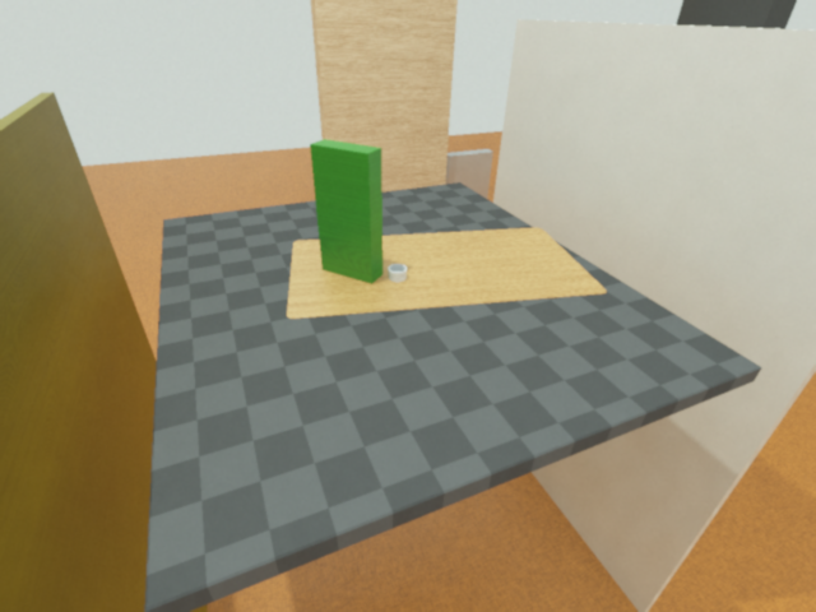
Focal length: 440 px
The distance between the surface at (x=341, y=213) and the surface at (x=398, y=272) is 6 inches.
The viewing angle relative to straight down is 57°.
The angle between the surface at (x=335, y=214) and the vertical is 0°.
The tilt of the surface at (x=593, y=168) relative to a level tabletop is 90°.
